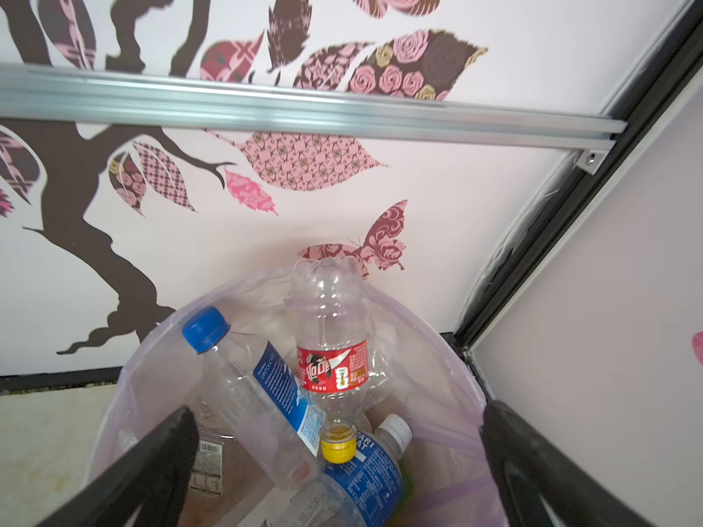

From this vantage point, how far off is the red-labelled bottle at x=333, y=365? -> 236 mm
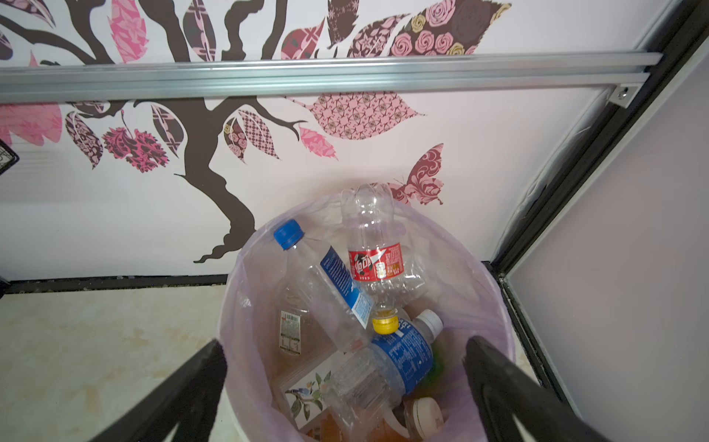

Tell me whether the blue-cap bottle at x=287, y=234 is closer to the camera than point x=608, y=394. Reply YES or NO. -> YES
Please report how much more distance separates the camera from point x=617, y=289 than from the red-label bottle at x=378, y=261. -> 118 mm
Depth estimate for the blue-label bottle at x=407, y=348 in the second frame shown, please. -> 276 mm
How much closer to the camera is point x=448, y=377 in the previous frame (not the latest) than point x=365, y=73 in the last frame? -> 53 mm
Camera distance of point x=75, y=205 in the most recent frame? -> 460 mm
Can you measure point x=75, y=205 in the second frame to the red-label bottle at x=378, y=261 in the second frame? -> 575 mm
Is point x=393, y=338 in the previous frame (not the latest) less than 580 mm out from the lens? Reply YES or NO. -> YES
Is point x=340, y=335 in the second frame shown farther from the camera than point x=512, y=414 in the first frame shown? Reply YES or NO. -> YES
